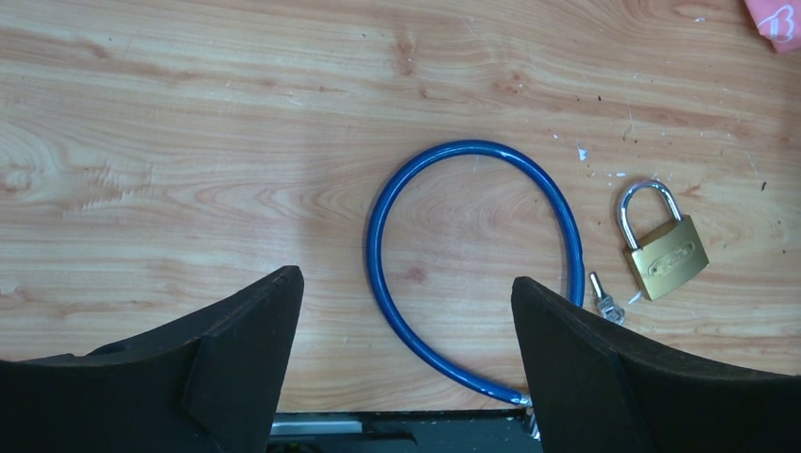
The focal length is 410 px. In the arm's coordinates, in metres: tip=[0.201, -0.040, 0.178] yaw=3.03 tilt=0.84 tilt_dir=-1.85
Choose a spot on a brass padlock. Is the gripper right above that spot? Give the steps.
Brass padlock: pixel (666, 255)
Spot straight below the gripper: (369, 243)
Error right in the image ≈ 0.257 m
Error up in the image ≈ -0.008 m
Image right, in the arm's axes = (cos(yaw), sin(yaw)) = (cos(3.03), sin(3.03)) = (-0.994, 0.111)
Image up, in the arm's axes = (-sin(yaw), cos(yaw)) = (-0.111, -0.994)
Move = error right × image right + error up × image up = 0.257 × (-0.994, 0.111) + (-0.008) × (-0.111, -0.994) = (-0.255, 0.036) m
New position = tip + move = (0.201, -0.040) + (-0.255, 0.036) = (-0.054, -0.004) m
Distance to move = √((-0.255)² + 0.036²) = 0.258 m
Lined up (within 0.02 m)? 0.258 ≥ 0.02, so no
